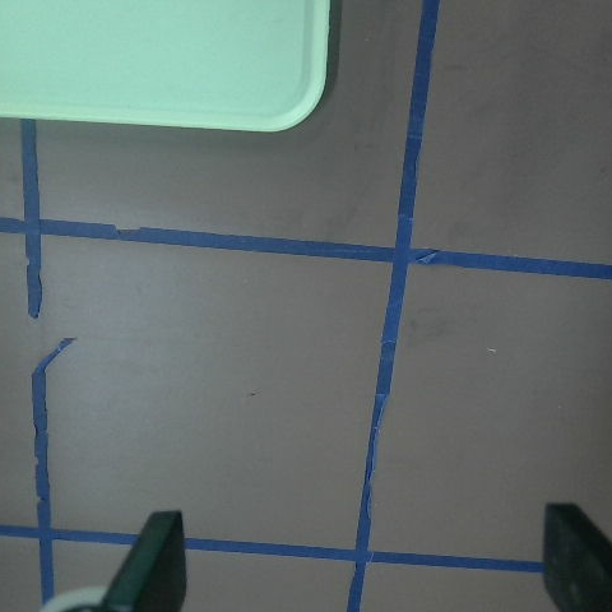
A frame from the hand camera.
Relative to the jaws, the side-to-side position of the mint-green tray at pixel (230, 64) is 2.6 inches to the left.
Depth-wise, along the approach, the mint-green tray at pixel (230, 64) lies in front of the fingers by 8.6 inches.
